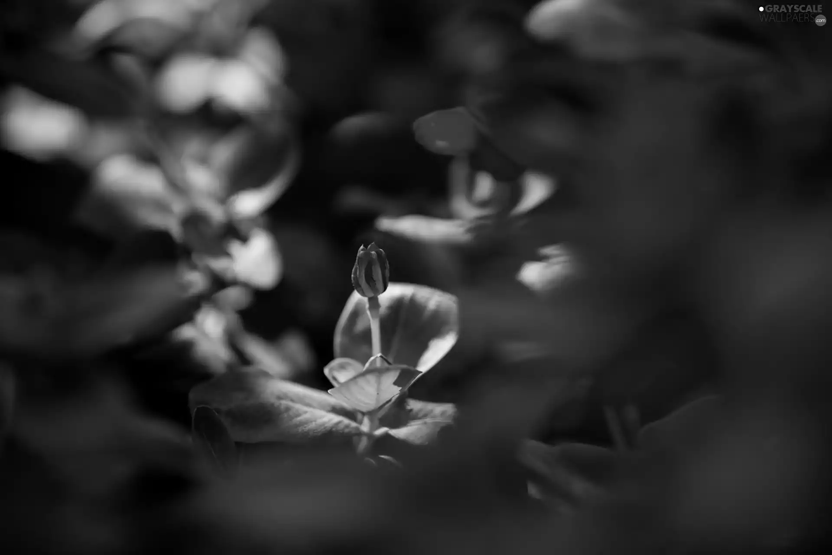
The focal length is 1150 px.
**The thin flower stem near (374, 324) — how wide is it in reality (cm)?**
0.3 cm

